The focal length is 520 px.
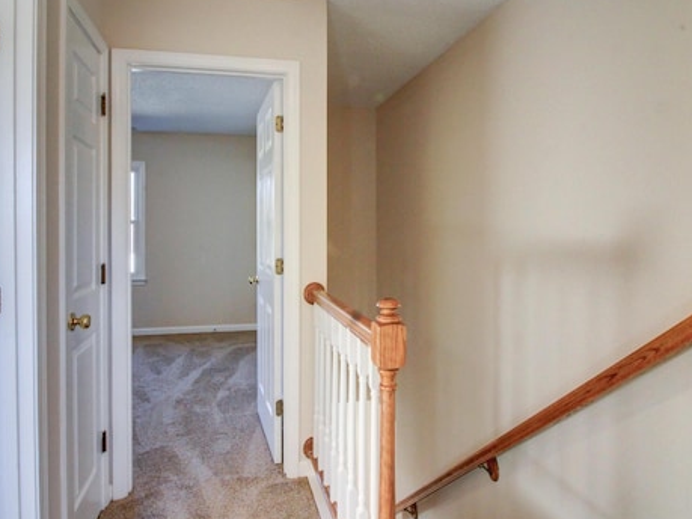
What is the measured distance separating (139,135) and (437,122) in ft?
13.4

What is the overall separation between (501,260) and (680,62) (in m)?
1.31

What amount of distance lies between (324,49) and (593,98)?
1290 millimetres

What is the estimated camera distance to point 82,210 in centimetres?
203

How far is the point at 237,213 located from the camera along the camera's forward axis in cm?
653

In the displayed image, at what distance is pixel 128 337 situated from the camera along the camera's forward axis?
7.95 ft

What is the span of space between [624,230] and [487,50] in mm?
1457

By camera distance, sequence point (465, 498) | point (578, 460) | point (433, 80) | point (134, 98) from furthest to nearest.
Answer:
point (134, 98)
point (433, 80)
point (465, 498)
point (578, 460)

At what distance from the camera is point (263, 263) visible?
3.18 meters

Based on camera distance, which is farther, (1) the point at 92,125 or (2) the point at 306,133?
(2) the point at 306,133

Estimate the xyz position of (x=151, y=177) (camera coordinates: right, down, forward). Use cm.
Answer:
(-227, -96, 629)

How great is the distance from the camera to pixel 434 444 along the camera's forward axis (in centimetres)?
350

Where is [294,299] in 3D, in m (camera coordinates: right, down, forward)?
(-0.24, 0.19, 2.54)

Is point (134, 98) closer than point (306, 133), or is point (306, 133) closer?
point (306, 133)

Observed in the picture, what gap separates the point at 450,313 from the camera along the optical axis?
338cm

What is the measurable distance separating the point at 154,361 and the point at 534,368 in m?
3.77

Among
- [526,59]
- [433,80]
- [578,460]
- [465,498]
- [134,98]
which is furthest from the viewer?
[134,98]

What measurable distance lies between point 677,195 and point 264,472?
85.9 inches

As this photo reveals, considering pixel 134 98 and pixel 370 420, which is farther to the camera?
pixel 134 98

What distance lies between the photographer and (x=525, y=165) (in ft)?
8.17

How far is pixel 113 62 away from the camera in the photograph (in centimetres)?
237

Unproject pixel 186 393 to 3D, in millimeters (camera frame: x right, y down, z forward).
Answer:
(-1202, 1012, 4010)

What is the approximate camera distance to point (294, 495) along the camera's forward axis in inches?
93.9
